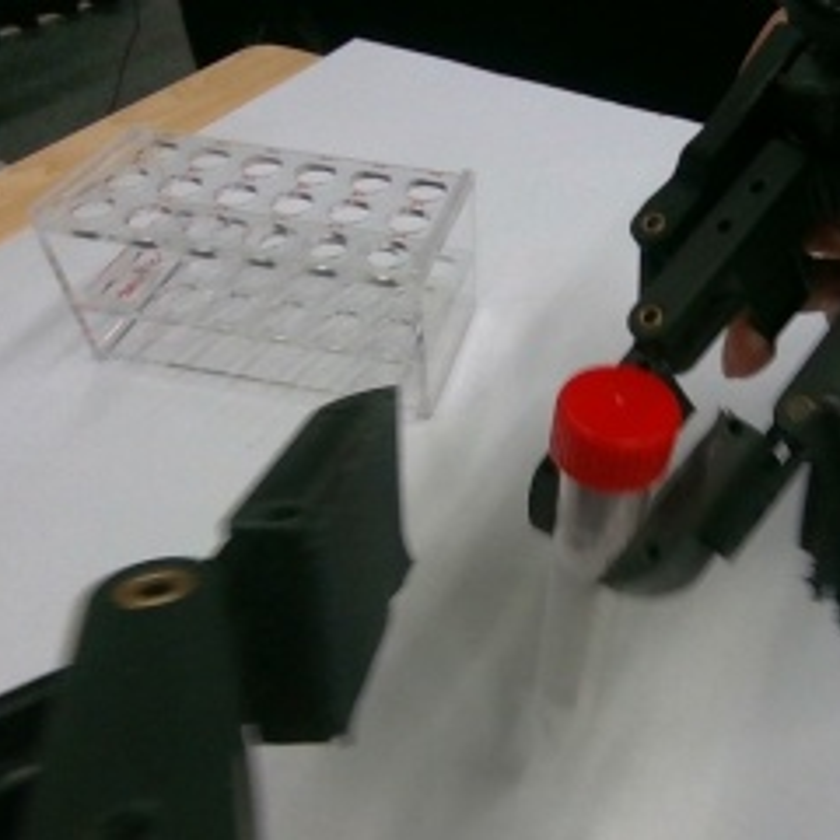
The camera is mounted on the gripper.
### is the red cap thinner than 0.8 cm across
no

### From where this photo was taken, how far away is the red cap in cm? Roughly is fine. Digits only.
12

